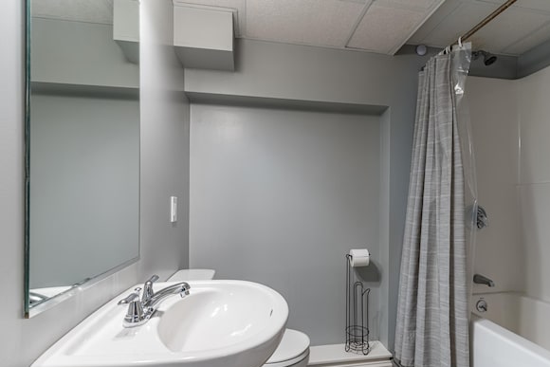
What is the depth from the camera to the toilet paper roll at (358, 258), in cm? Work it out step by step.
Opposite edges: (349, 255), (369, 255)
Real size parallel to the image plane ~ 14.3 cm
Size in pixels = 369 - 349 = 20 px
Focal length ~ 260 px
Distance = focal length * real size / size in pixels = 260 * 14.3 / 20 = 185.9 cm
